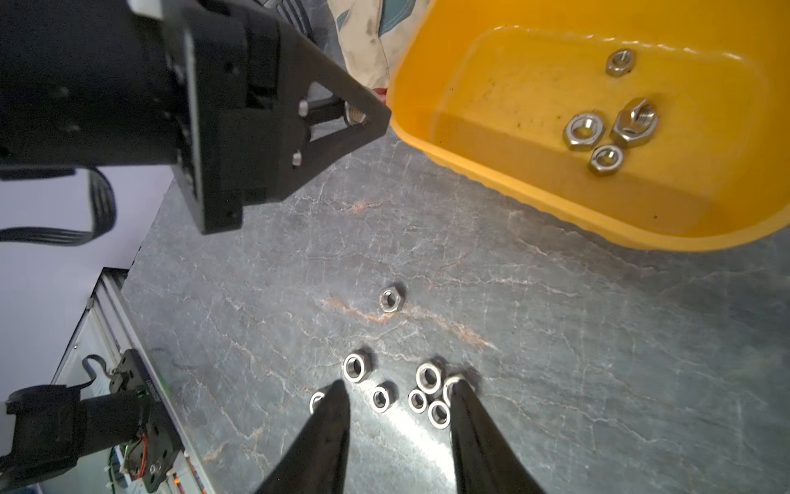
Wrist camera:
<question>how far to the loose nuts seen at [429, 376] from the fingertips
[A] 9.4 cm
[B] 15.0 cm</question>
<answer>[B]</answer>
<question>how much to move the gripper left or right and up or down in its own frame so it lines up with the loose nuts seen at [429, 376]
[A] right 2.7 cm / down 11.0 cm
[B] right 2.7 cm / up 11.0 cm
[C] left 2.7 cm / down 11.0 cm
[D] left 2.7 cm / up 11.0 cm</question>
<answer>[A]</answer>
